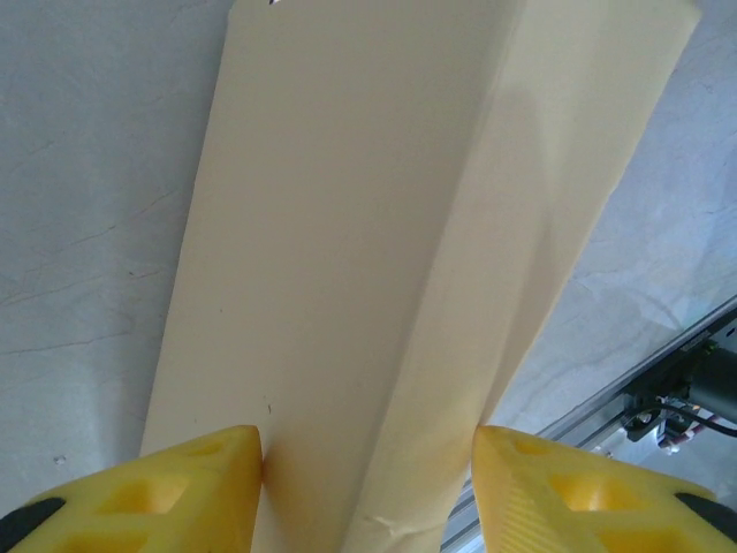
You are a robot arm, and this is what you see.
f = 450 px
Input: Camera-wise, the surface at (669, 379) or the surface at (306, 250), which is closer? Reply in plain English.
Output: Going with the surface at (306, 250).
Input: Camera-wise, the surface at (90, 232) or the surface at (401, 36), which is closer? Reply in plain English.
Output: Going with the surface at (401, 36).
Input: Camera-wise, the surface at (219, 122) or the surface at (495, 290), which is closer? Reply in plain English.
Output: Going with the surface at (495, 290).
Input: So is the surface at (498, 436) further from the camera than 4.7 centimetres, would you say?
Output: yep
Input: How long would a straight line from the surface at (219, 122) to the surface at (306, 250) be, in centimeters? Reply in plain English.
Output: They're about 9.1 centimetres apart.
